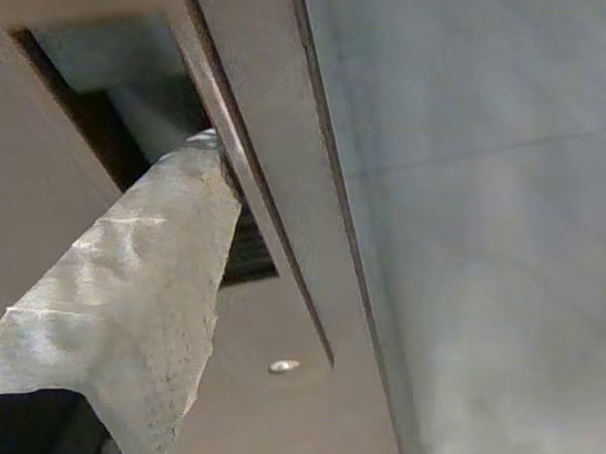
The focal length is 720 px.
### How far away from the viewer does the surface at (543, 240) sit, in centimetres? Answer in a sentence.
In this image, the depth of the surface at (543, 240) is roughly 126 cm.

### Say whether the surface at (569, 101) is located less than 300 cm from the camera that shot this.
Yes.

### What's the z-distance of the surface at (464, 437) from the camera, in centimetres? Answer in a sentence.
The camera's distance to the surface at (464, 437) comes out to 114 cm.

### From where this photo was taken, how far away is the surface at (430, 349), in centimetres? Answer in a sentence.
The estimated depth of the surface at (430, 349) from the camera is 121 cm.

